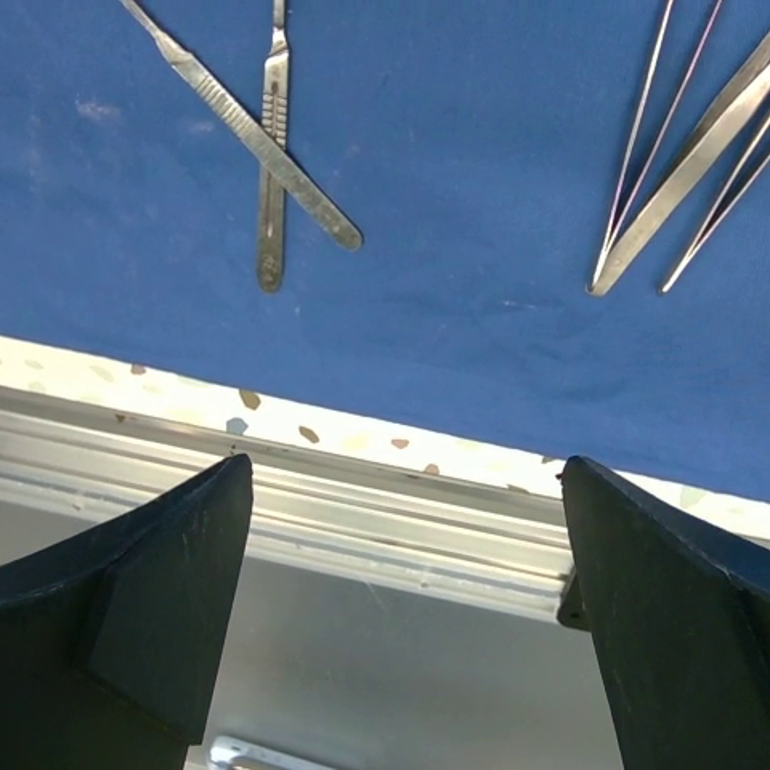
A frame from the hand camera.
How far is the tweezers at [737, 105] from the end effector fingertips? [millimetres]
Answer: 159
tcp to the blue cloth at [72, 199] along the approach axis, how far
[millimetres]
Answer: 159
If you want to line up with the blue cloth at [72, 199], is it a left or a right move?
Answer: left
